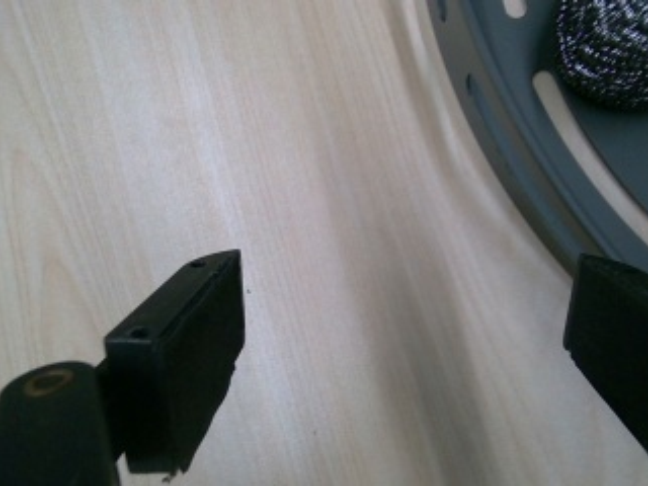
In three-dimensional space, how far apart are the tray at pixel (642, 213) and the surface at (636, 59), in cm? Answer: about 5.7 centimetres
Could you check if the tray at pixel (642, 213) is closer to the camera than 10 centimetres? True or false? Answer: false
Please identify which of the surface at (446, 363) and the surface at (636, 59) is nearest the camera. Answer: the surface at (636, 59)
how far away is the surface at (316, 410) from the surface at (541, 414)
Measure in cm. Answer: about 8.1 centimetres
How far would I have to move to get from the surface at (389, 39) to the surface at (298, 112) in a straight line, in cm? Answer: about 4.3 centimetres
